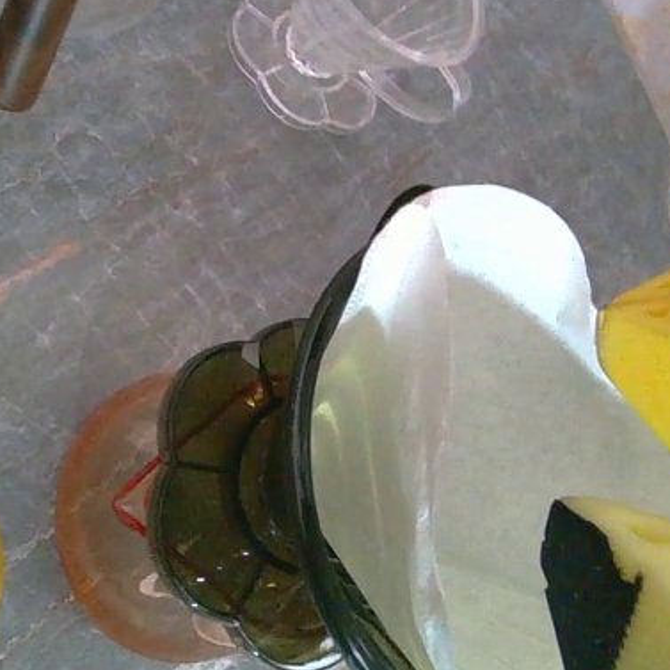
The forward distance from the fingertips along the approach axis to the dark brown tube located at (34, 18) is 17.7 cm.
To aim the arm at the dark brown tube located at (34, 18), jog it 8.0 cm to the left and 4.8 cm up.
